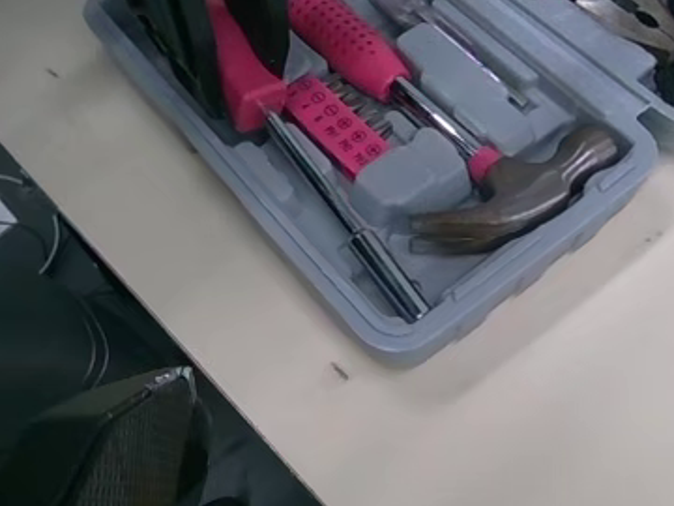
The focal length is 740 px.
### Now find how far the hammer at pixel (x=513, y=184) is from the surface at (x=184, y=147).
128 millimetres

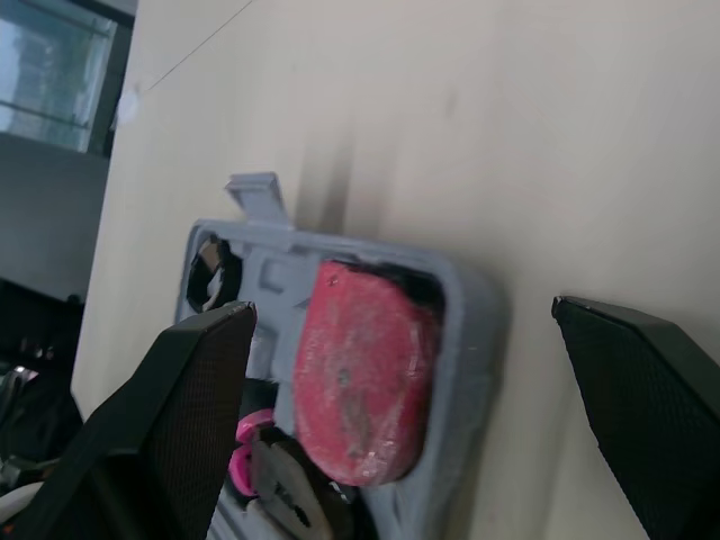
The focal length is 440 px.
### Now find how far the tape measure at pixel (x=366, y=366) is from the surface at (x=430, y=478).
32 millimetres

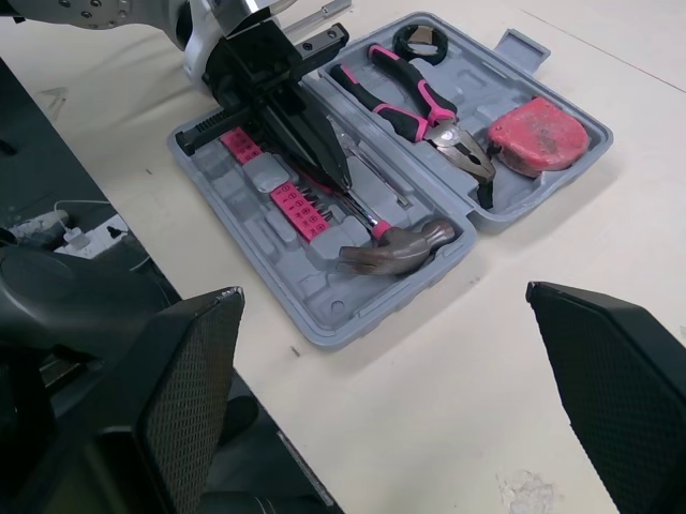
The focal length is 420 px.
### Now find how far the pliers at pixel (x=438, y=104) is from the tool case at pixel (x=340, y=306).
174 millimetres

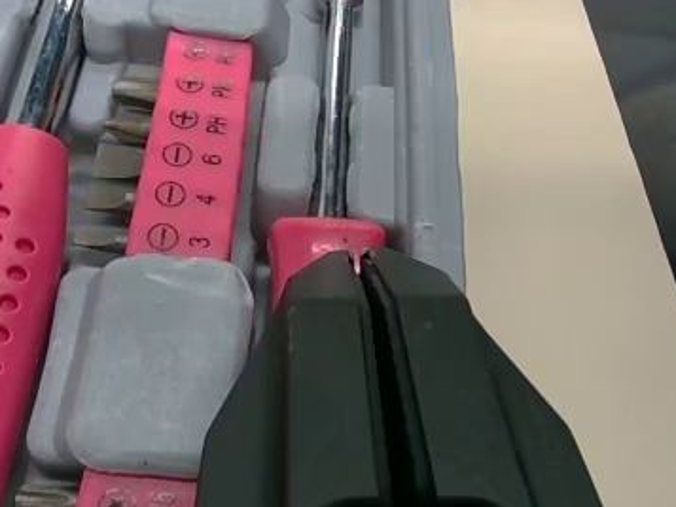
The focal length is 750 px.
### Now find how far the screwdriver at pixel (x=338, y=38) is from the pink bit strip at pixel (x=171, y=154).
44 millimetres

